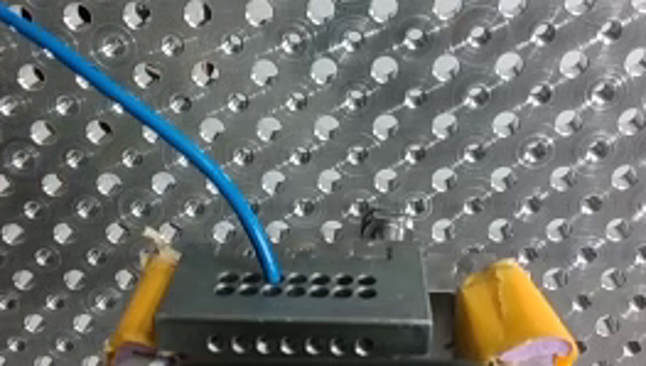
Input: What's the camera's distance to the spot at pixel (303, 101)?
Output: 25.1 centimeters
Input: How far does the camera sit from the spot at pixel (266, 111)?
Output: 25.1 centimeters
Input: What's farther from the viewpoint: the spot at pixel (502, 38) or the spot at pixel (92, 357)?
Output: the spot at pixel (92, 357)
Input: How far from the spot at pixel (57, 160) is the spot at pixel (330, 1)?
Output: 11.3 centimeters
